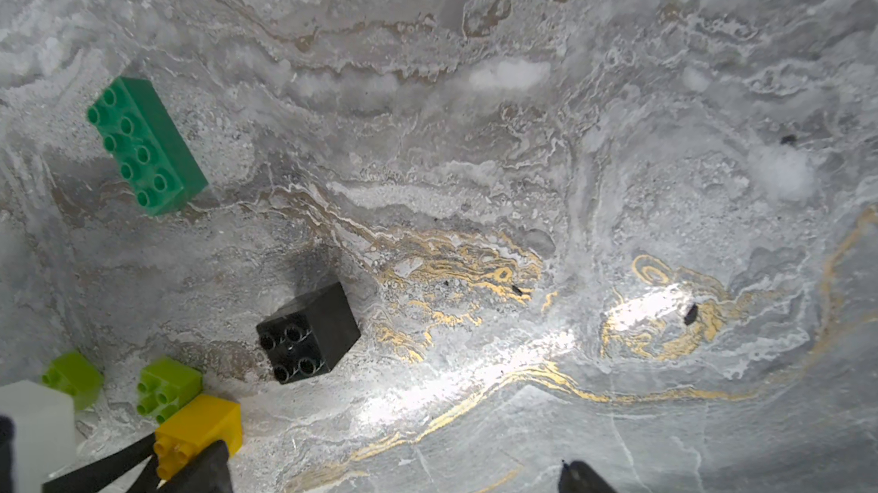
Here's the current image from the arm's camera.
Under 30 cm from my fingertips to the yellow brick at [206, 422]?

yes

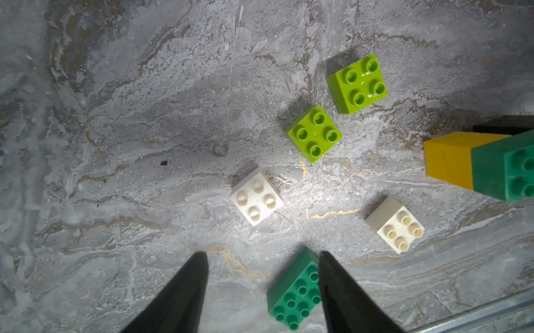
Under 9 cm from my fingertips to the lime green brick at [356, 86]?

no

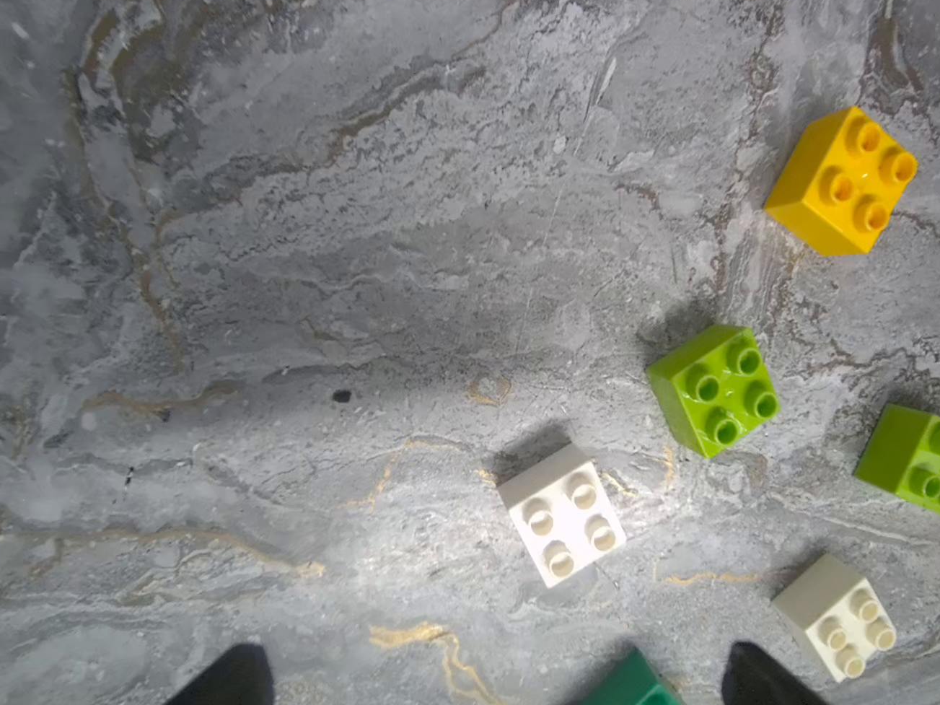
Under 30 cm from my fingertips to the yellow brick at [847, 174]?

yes

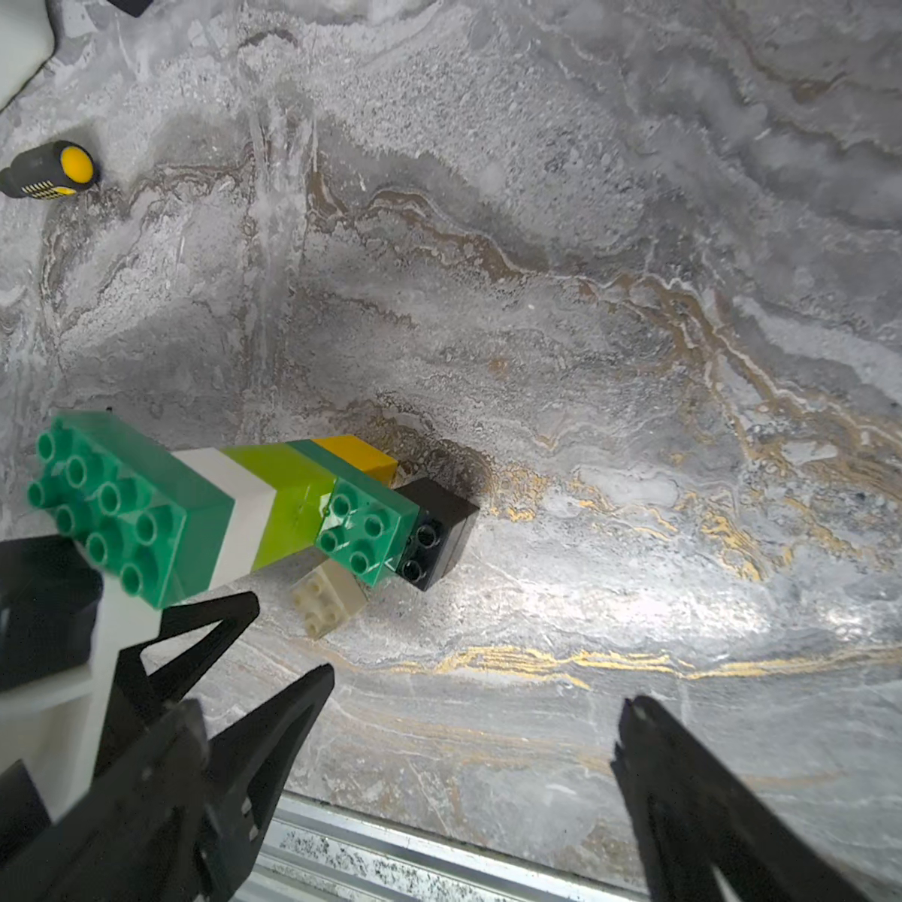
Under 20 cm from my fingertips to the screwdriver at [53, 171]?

no

